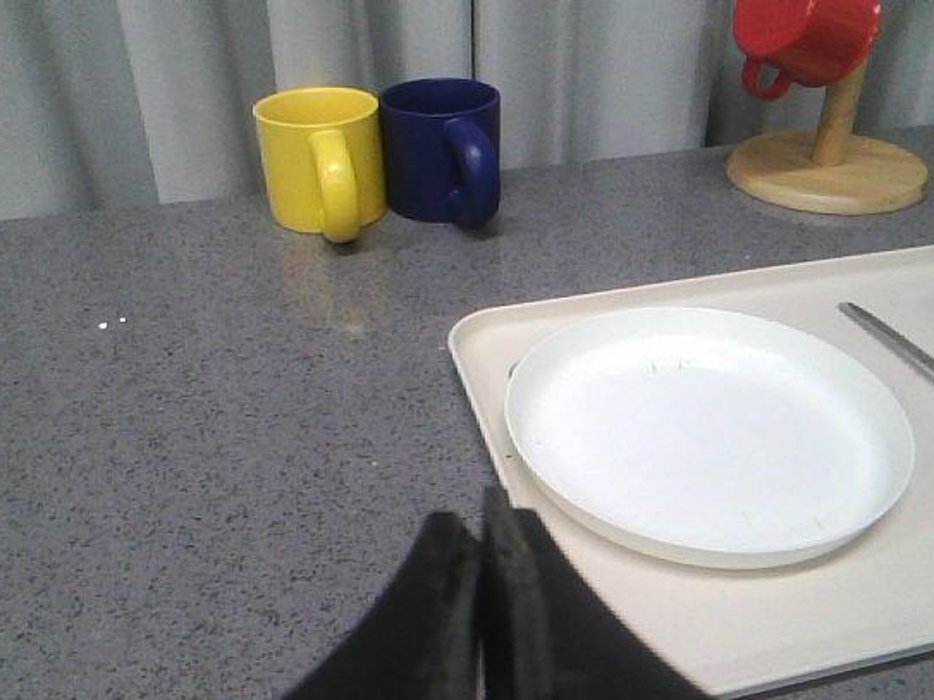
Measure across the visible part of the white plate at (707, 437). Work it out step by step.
Real span: about 18.1 cm
Edge pixels: (504, 406), (910, 469)
Apparent span = sqrt((910 - 504)^2 + (469 - 406)^2) = 411 px
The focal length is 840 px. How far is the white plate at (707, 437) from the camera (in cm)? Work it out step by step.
Distance from the camera = focal length * real span / apparent span = 840 * 18.1 / 411 = 37.0 cm
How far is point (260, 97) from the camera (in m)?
0.660
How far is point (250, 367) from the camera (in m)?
0.473
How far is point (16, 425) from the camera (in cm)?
43.6
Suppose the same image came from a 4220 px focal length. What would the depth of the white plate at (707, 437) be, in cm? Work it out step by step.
Distance from the camera = focal length * real span / apparent span = 4220 * 18.1 / 411 = 185.8 cm
